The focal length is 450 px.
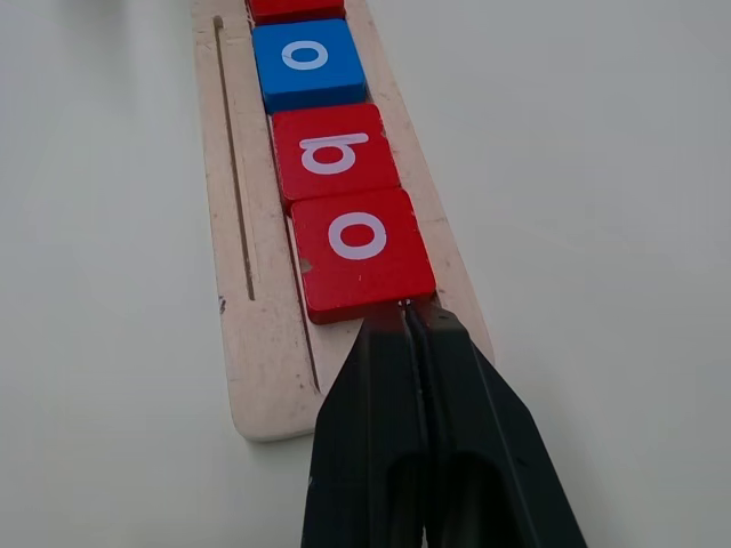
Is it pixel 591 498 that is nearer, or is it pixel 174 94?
pixel 591 498

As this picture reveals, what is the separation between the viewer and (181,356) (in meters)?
0.11

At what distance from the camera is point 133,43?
156 mm

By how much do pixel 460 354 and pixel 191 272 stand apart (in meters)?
0.08

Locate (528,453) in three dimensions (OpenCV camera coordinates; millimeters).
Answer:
(23, 24, 60)

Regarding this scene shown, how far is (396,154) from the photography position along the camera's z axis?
130 millimetres

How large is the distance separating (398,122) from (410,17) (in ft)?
0.20

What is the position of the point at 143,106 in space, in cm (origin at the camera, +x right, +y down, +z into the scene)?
(-7.0, -5.4, 14.5)

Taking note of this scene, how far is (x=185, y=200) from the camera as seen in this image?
131mm

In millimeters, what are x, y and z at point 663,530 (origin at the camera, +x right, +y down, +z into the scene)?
(69, 59, 102)

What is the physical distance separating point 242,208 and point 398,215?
0.04 m

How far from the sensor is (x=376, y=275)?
0.348 feet

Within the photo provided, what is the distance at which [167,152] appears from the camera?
0.14 m

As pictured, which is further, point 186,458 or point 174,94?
point 174,94

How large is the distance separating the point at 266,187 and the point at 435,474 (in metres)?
0.09

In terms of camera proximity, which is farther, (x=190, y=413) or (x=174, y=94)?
(x=174, y=94)

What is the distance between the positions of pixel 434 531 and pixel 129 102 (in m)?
0.15

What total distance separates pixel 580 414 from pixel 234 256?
3.75 inches

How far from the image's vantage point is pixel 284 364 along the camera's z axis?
102 millimetres

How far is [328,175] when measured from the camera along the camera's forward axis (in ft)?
0.39

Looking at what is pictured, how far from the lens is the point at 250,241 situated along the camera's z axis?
116 mm
